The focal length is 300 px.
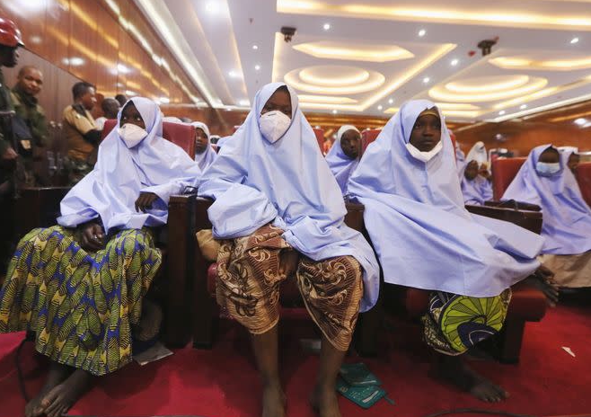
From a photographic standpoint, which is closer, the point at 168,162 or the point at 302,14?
the point at 168,162

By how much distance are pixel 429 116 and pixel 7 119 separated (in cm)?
276

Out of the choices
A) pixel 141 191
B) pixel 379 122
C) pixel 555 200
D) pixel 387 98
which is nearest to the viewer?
pixel 141 191

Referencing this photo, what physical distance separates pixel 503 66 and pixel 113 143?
31.2ft

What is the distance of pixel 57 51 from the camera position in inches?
123

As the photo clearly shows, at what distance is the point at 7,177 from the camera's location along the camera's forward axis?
195 cm

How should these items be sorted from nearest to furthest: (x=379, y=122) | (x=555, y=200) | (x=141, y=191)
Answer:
(x=141, y=191)
(x=555, y=200)
(x=379, y=122)

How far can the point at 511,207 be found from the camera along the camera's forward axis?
2.32 m

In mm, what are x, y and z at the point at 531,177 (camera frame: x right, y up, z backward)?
(2190, 298, -2848)

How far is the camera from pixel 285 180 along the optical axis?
1.53m

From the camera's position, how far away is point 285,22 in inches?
206

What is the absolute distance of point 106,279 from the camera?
124 cm

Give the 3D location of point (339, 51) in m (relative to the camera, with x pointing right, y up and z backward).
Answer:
(1.10, 4.03, -7.44)

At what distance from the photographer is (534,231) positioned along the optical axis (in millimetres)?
1773

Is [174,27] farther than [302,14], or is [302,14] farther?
[174,27]

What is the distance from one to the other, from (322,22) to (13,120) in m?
4.93

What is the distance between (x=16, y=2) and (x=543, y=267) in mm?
4561

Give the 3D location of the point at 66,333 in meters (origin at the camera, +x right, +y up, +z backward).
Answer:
(-0.96, -0.52, -1.24)

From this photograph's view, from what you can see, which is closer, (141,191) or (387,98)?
(141,191)

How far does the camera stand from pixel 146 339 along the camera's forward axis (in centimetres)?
160

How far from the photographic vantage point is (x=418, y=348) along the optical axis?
186 centimetres

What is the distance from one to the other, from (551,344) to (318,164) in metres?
1.87

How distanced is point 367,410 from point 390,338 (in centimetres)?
68
